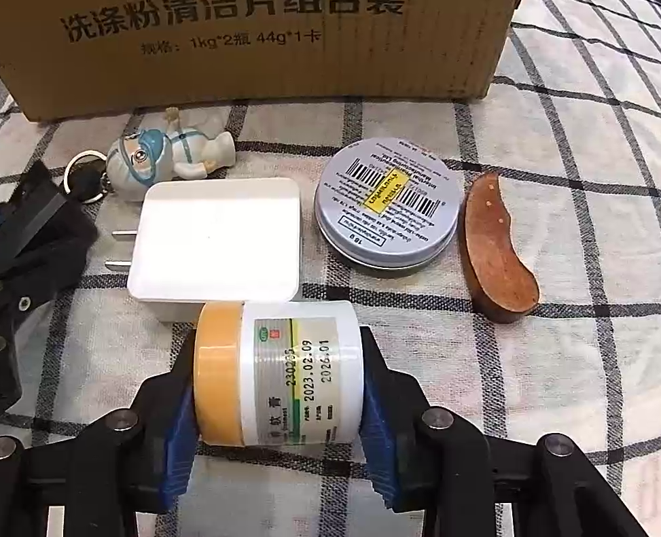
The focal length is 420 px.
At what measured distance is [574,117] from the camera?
0.589 feet

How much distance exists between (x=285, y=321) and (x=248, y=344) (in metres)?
0.011

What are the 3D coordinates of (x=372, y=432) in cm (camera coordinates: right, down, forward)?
(1.0, 3.6, 8.8)

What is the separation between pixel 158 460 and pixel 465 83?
0.177m

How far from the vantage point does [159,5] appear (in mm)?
121

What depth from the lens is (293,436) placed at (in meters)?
0.097

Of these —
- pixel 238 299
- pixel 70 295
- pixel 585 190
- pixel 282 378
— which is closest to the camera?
pixel 282 378

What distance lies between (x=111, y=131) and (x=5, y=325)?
0.117 metres

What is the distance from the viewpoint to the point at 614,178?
0.165 metres

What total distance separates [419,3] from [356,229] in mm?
86

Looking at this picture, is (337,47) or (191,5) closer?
(191,5)

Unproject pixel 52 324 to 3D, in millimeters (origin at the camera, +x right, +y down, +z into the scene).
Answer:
(-106, 24, 135)

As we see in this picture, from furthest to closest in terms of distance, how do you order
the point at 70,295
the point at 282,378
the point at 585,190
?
the point at 585,190 > the point at 70,295 > the point at 282,378

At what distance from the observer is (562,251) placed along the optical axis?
0.150m

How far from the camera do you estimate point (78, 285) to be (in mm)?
142

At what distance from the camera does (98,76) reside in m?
0.150

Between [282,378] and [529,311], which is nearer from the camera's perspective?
[282,378]

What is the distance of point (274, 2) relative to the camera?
12.6cm

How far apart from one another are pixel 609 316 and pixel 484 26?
122mm

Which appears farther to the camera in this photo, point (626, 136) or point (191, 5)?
point (626, 136)

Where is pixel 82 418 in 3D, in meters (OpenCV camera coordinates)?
(-0.084, 0.055, 0.121)

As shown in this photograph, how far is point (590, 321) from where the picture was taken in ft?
0.454
